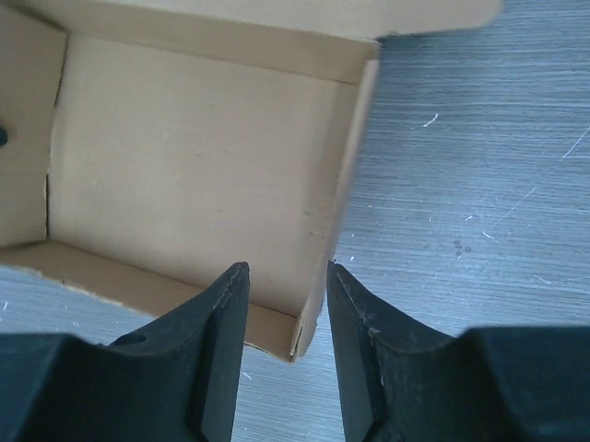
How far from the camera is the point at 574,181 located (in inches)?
9.28

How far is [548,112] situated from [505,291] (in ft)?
0.40

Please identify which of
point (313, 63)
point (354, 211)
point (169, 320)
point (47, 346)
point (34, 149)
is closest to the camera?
point (47, 346)

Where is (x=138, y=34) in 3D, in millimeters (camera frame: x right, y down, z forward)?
(-112, -141, 264)

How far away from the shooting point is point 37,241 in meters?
0.32

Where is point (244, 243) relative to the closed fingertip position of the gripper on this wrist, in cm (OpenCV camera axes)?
(-3.4, -0.3, 13.8)

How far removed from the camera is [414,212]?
10.19 inches

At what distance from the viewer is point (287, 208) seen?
0.28 metres

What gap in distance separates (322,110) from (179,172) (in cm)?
12.2

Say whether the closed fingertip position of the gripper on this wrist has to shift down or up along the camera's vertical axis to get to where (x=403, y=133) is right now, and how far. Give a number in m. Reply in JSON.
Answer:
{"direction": "up", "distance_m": 0.082}

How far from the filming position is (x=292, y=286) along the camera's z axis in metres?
0.28

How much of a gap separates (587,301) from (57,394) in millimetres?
312

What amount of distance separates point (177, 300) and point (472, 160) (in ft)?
0.78

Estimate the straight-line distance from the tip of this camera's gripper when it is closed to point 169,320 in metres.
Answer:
0.07

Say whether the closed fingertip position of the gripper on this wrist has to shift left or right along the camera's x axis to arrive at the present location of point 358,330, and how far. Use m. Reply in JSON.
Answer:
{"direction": "right", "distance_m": 0.017}

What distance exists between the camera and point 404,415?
0.06 meters

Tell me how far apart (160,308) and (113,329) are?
0.298ft

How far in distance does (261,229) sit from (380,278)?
98 mm

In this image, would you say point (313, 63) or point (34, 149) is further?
point (34, 149)

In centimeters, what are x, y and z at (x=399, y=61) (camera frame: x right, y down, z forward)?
(7.5, -11.2, 24.5)

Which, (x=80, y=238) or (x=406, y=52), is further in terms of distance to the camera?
(x=80, y=238)

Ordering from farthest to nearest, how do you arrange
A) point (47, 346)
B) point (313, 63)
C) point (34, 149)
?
point (34, 149) > point (313, 63) > point (47, 346)

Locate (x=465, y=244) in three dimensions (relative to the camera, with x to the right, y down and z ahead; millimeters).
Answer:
(124, 14, 255)

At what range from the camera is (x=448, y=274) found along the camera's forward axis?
261mm

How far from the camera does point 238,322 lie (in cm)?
11.9

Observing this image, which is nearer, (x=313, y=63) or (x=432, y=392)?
(x=432, y=392)

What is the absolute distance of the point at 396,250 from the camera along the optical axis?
265 millimetres
